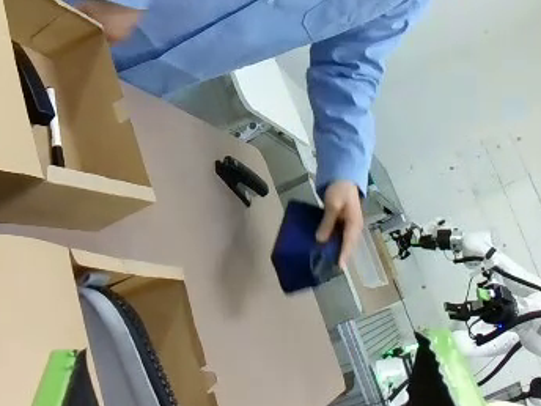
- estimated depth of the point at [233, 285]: 0.90 metres
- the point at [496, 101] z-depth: 3.57 metres
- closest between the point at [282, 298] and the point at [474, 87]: The point at [282, 298]
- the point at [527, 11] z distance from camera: 3.51 metres
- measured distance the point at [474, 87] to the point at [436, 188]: 0.75 metres
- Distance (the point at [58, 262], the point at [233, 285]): 0.50 metres
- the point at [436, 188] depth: 3.58 metres
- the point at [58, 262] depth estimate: 0.42 metres
